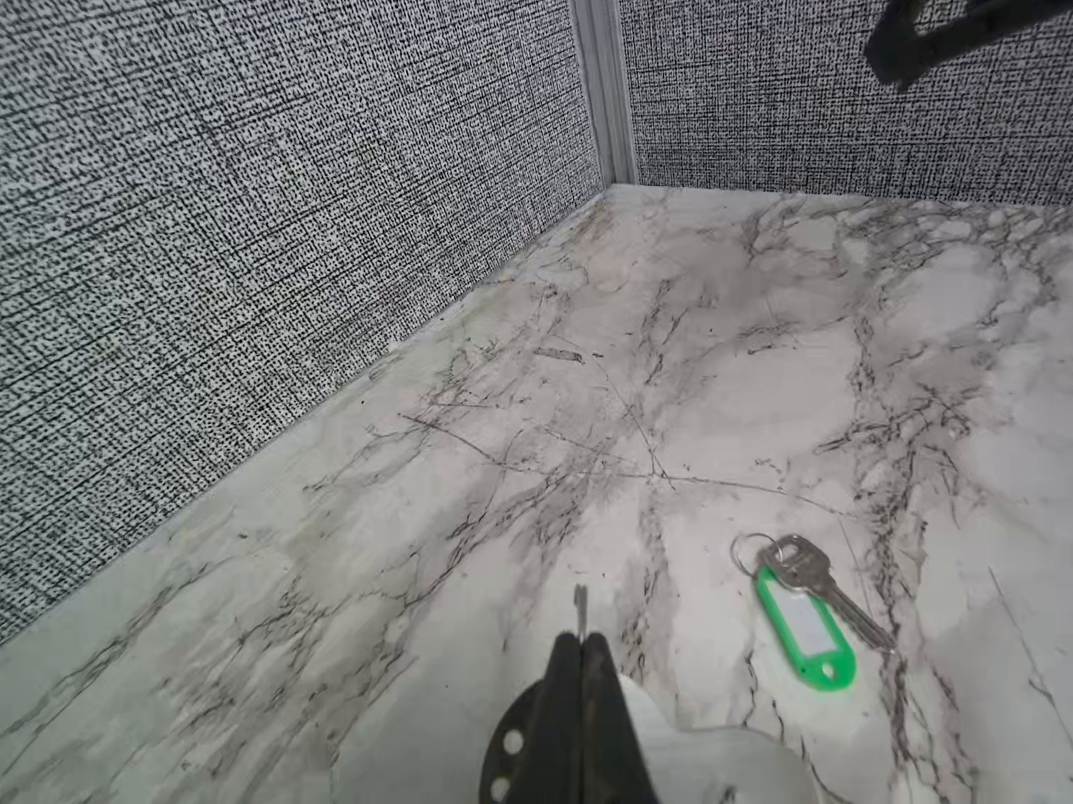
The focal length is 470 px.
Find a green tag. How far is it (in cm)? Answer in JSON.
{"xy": [818, 649], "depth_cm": 18.2}
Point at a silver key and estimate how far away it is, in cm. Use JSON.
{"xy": [799, 560], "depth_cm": 20.7}
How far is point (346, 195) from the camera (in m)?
0.40
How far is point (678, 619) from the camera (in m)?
0.20
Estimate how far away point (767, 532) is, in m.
0.22
